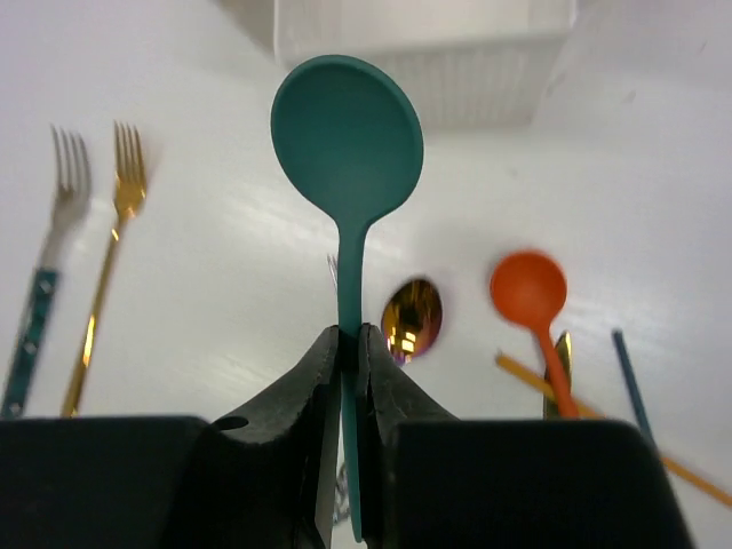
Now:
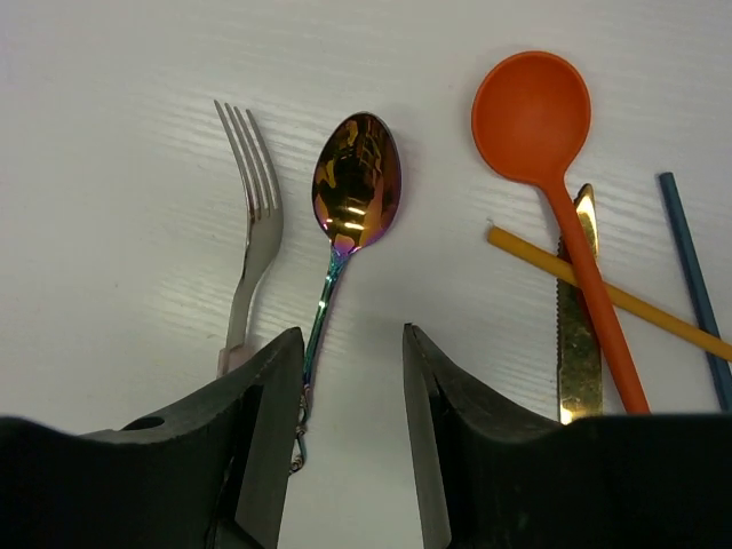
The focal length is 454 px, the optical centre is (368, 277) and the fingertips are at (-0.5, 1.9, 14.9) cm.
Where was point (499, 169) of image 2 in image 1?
[506, 317]
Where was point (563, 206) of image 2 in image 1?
[547, 346]
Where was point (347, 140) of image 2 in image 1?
[409, 295]
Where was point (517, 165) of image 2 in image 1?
[518, 316]
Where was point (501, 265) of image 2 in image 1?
[506, 381]
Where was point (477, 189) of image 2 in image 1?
[492, 327]
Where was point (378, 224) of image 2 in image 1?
[424, 346]
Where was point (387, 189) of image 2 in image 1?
[432, 327]
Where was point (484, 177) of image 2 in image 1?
[496, 321]
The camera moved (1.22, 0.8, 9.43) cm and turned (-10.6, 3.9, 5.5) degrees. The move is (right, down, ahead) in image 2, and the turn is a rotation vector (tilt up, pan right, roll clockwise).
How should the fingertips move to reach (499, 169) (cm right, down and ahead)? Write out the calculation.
Same point in image 1: (506, 317)
Lens distortion: small
With the camera's turn undone = (506, 317) rotated by (10.6, -3.9, -5.5) degrees = (472, 221)
Disparity in y = 221 − 169 = 52 px
Pixels from centre = 221 − 277 = -56 px
Depth = (focal length × move down − pixels from centre × move ahead) / disparity = (454 × 0.8 − (-56) × 9.43) / 52 = (363.2 − (-528.08)) / 52 = 891.28 / 52 = 17.1 cm
Right of the camera = (x − centre x) × depth / focal length = (499 − 368) × 17.1 / 454 = 4.9 cm
Down from the camera = (y − centre y) × depth / focal length = (169 − 277) × 17.1 / 454 = -4.1 cm
From the fingertips = (right, down, depth) − fingertips = (4.9, -4.1, 17.1) − (-0.5, 1.9, 14.9) = (5.4, -6.0, 2.2) cm
If I closed now, would that point be between the fingertips? no
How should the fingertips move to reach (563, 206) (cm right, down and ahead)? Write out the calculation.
Same point in image 1: (547, 346)
Lens distortion: small
With the camera's turn undone = (547, 346) rotated by (10.6, -3.9, -5.5) degrees = (513, 246)
Disparity in x = 513 − 563 = -50 px
Pixels from centre = 513 − 368 = 145 px
Depth = (focal length × move right − pixels from centre × move ahead) / disparity = (454 × 1.22 − 145 × 9.43) / (-50) = (553.88 − 1367.35) / (-50) = -813.47 / (-50) = 16.3 cm
Right of the camera = (x − centre x) × depth / focal length = (563 − 368) × 16.3 / 454 = 7.0 cm
Down from the camera = (y − centre y) × depth / focal length = (206 − 277) × 16.3 / 454 = -2.5 cm
From the fingertips = (right, down, depth) − fingertips = (7.0, -2.5, 16.3) − (-0.5, 1.9, 14.9) = (7.5, -4.4, 1.4) cm
If I closed now, would that point be between the fingertips? no
